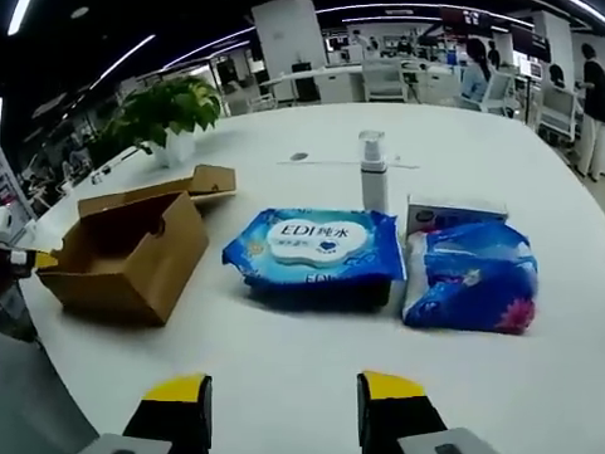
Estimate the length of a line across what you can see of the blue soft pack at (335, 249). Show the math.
True span ≈ 17.7 cm
Endpoints: (225, 249), (399, 249)
Apparent span = 399 − 225 = 174 px
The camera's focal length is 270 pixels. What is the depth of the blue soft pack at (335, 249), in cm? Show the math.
Depth = focal length × true span ÷ apparent span = 270 × 17.7 ÷ 174 = 27.5 cm
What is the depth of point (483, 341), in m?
0.185
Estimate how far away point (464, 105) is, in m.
1.577
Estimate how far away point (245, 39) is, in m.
4.189
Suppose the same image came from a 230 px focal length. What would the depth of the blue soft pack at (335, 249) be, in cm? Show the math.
Depth = focal length × true span ÷ apparent span = 230 × 17.7 ÷ 174 = 23.4 cm
